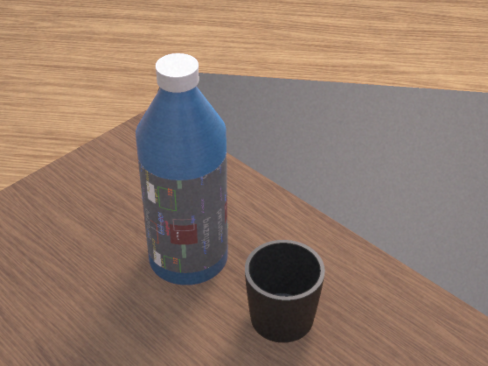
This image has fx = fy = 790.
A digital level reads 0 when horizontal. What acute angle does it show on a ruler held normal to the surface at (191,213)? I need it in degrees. 0
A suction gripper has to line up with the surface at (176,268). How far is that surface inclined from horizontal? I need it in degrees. 90
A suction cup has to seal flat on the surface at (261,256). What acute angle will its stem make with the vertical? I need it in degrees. 87
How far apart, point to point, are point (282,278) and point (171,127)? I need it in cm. 16.1
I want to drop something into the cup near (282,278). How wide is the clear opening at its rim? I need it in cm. 5.4
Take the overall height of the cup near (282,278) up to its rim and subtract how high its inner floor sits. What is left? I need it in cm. 5.5
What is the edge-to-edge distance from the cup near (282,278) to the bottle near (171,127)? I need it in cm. 3.9
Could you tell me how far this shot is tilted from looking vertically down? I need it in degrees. 48
